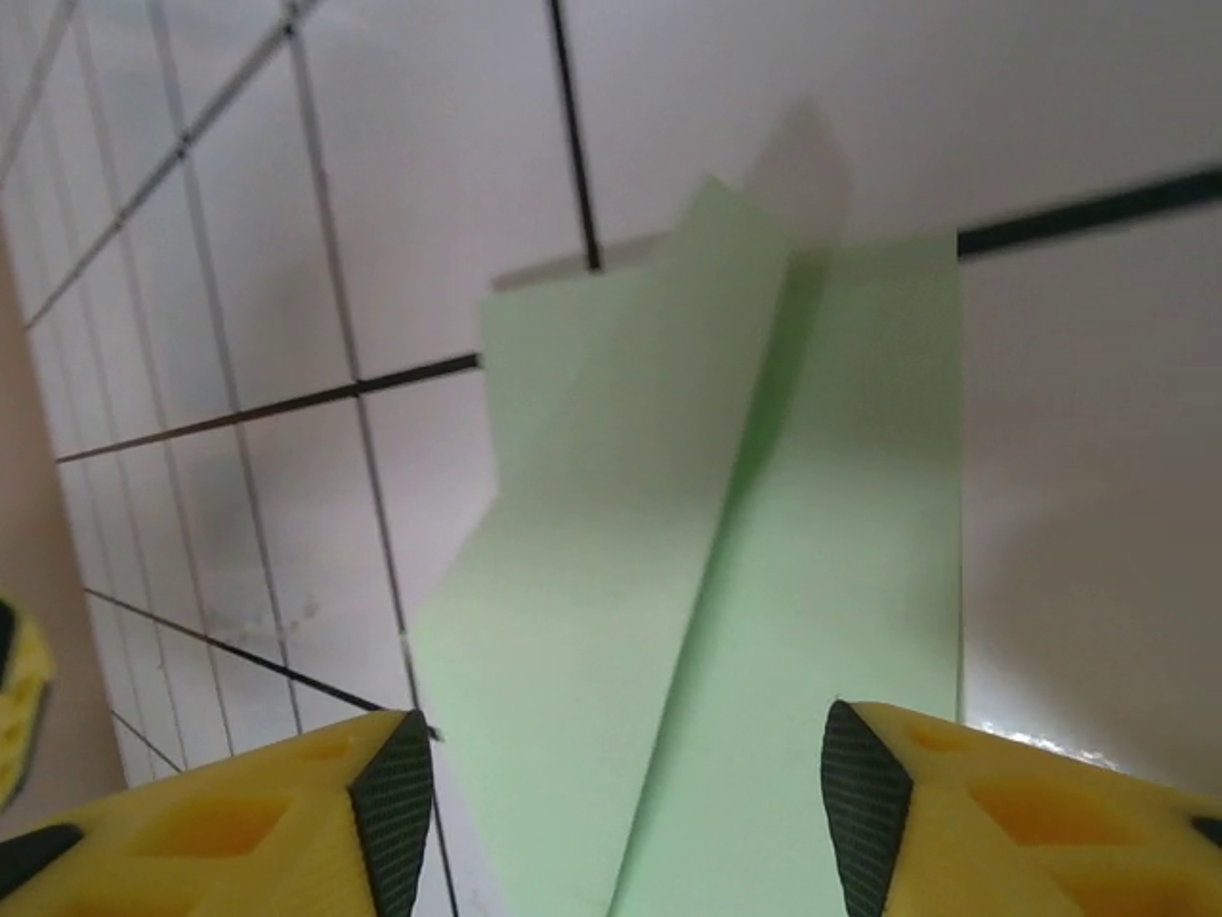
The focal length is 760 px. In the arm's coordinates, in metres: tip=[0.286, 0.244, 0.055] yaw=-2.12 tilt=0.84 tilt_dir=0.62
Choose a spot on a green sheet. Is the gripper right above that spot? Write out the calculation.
Green sheet: at (829, 597)
Going straight down, the gripper lands at: (808, 648)
Gap right in the picture ≈ 0.003 m
Gap up in the picture ≈ 0.010 m
Picture right, in the arm's axes = (cos(yaw), sin(yaw)) = (cos(-2.12), sin(-2.12)) = (-0.522, -0.853)
Picture up, in the arm's axes = (-sin(yaw), cos(yaw)) = (0.853, -0.522)
Move = gap right × picture right + gap up × picture up = 0.003 × (-0.522, -0.853) + 0.010 × (0.853, -0.522) = (0.007, -0.008) m
Target = tip + move = (0.286, 0.244) + (0.007, -0.008) = (0.293, 0.236) m
Distance to move = √(0.007² + (-0.008)²) = 0.011 m
Lined up (within 0.02 m)? 0.011 < 0.02, so yes
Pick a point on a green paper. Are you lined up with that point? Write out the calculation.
Green paper: at (596, 526)
Going straight down, the gripper lands at: (808, 648)
Gap right in the picture ≈ -0.038 m
Gap up in the picture ≈ 0.016 m
Picture right, in the arm's axes = (cos(yaw), sin(yaw)) = (cos(-2.12), sin(-2.12)) = (-0.522, -0.853)
Picture up, in the arm's axes = (-sin(yaw), cos(yaw)) = (0.853, -0.522)
Move = gap right × picture right + gap up × picture up = -0.038 × (-0.522, -0.853) + 0.016 × (0.853, -0.522) = (0.033, 0.024) m
Target = tip + move = (0.286, 0.244) + (0.033, 0.024) = (0.319, 0.268) m
Distance to move = √(0.033² + 0.024²) = 0.041 m
Lined up (within 0.02 m)? 0.041 ≥ 0.02, so no
